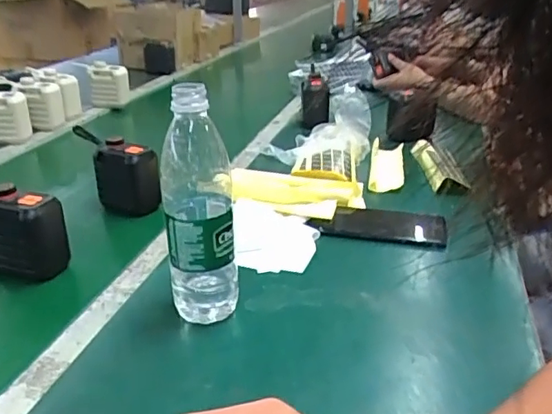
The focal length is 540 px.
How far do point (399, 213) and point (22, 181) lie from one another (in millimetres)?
659

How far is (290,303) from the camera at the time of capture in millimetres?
551

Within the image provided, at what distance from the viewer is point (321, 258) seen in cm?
62.5

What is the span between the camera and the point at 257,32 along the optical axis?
222.8 centimetres

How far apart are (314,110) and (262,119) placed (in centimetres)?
103.1

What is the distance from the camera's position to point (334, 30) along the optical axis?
2282mm

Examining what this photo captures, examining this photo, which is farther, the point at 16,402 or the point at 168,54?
the point at 168,54

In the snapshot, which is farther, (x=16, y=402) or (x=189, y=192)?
(x=189, y=192)

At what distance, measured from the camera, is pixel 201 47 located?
5.480 ft

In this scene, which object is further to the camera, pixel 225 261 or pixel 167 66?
pixel 167 66

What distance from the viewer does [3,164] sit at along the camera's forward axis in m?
0.94

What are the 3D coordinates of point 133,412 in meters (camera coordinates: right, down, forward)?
(-0.113, 0.163, 0.430)

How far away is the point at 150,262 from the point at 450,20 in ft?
3.81

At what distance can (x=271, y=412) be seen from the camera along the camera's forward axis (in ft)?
0.85

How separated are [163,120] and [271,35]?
0.97 m

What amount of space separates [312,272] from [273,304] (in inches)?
2.83

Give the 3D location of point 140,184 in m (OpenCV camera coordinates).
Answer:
(-0.199, -0.033, 0.793)

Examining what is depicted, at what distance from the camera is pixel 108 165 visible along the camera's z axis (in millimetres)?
761

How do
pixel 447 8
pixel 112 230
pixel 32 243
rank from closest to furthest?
pixel 32 243 < pixel 112 230 < pixel 447 8

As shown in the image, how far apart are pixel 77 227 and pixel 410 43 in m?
1.03

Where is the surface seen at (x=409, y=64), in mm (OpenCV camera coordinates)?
(327, -349, 1331)

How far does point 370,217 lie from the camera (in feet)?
2.35

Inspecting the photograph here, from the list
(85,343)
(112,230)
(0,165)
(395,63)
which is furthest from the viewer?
(395,63)
